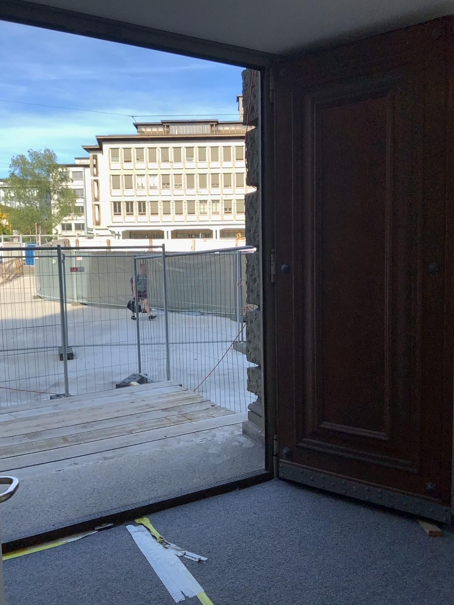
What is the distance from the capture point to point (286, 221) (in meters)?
3.41

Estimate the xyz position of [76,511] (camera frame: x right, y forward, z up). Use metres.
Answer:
(-0.91, 3.10, -1.27)

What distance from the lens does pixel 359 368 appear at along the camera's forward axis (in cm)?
318

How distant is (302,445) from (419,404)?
0.86 metres

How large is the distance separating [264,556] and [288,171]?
7.63ft

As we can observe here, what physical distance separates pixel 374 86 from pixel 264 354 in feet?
6.08

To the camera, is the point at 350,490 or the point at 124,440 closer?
the point at 350,490

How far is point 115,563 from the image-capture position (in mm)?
2663

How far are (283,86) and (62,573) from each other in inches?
124

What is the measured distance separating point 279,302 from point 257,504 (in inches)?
52.1

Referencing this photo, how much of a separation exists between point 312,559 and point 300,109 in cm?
267

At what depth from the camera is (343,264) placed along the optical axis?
10.4 feet

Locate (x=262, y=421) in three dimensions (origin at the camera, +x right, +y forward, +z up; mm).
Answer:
(255, 3667, -854)

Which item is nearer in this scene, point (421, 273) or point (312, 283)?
point (421, 273)

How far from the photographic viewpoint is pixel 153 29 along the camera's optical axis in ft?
9.39

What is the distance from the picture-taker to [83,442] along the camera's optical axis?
4.40 meters

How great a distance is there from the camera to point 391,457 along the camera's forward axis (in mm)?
3109

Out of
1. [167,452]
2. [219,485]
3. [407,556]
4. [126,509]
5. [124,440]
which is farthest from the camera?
[124,440]

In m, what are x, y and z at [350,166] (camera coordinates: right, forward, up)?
(0.76, 3.11, 0.83)

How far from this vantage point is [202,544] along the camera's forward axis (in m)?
2.80

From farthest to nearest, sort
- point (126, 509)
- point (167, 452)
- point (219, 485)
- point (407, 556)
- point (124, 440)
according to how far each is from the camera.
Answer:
point (124, 440), point (167, 452), point (219, 485), point (126, 509), point (407, 556)

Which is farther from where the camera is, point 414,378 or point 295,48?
point 295,48

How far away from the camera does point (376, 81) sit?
9.72 ft
